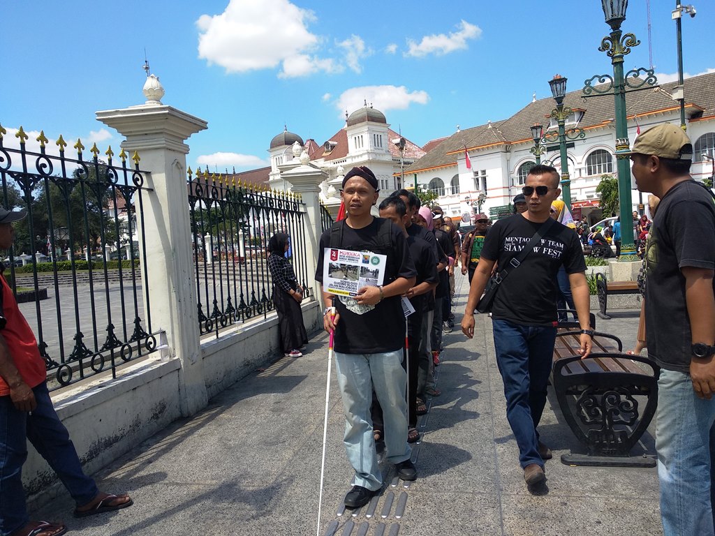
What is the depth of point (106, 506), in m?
2.91
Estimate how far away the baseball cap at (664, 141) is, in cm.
199.0
